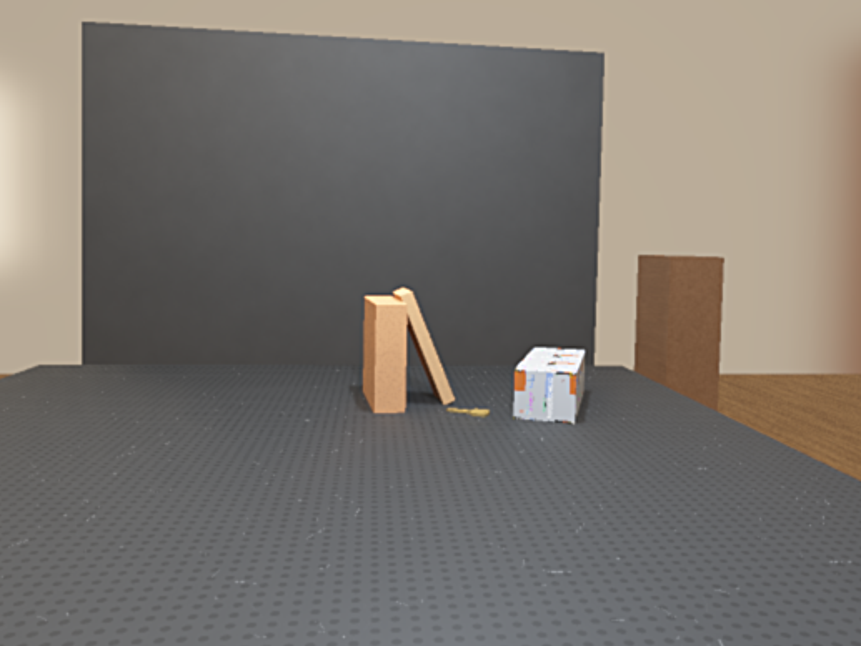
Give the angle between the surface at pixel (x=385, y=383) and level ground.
90°

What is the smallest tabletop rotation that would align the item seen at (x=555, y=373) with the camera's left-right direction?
74°

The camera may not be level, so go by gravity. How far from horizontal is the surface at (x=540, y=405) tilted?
90°

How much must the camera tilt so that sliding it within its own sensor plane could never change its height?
84°

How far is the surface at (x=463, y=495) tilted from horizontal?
0°

